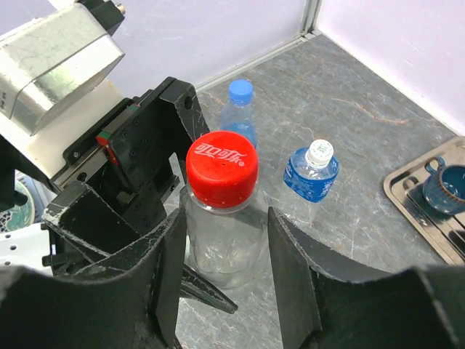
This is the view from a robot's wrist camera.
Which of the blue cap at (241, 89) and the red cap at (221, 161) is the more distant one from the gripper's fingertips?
blue cap
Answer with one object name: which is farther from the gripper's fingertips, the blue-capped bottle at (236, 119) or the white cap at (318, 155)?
blue-capped bottle
